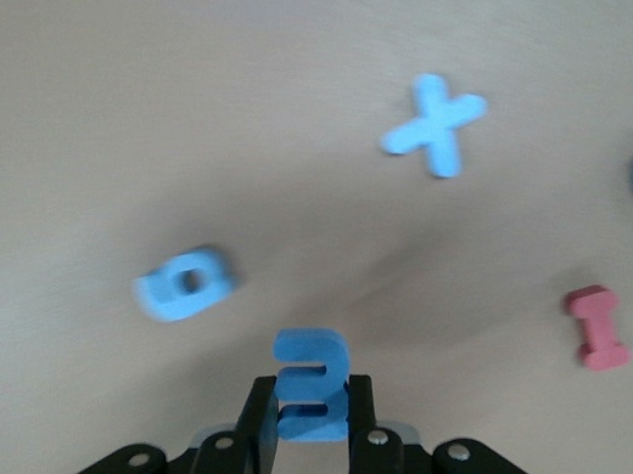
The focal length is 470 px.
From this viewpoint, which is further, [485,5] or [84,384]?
[84,384]

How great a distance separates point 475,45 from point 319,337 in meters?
0.118

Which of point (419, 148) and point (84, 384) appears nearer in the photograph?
point (419, 148)

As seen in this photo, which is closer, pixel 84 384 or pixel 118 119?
pixel 118 119

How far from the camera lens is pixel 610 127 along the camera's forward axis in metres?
0.169

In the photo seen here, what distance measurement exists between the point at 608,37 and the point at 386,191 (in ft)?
0.322

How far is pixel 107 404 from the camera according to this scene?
0.680ft

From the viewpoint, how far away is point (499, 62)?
16.8cm

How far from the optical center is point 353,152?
0.179m

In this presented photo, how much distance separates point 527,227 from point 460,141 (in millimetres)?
43

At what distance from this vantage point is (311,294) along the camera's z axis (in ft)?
0.625

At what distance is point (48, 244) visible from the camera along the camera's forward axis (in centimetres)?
19.6

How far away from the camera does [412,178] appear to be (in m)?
0.179

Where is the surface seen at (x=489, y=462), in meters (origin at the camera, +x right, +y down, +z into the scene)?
(0.039, 0.051, 0.104)

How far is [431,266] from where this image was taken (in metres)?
0.184

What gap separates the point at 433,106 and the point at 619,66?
0.231 feet

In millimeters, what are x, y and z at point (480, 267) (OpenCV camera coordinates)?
(65, 12, 183)

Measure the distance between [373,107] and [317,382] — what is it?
10.0 centimetres

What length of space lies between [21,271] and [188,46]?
11.4cm

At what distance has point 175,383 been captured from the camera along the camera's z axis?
0.203 meters

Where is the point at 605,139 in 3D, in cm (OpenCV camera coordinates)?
(10.9, -3.7, 17.0)
